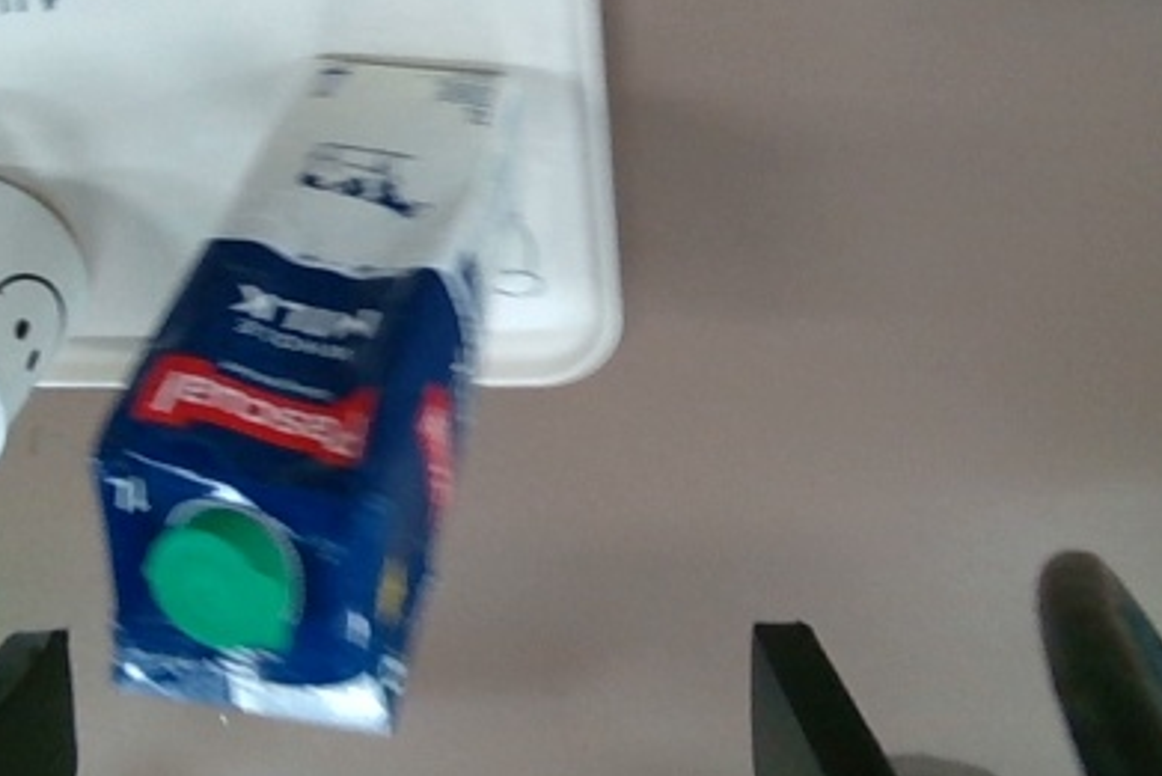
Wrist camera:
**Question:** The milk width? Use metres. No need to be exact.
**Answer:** Roughly 0.09m.

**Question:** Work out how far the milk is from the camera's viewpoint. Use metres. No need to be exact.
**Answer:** Somewhere near 0.26m.

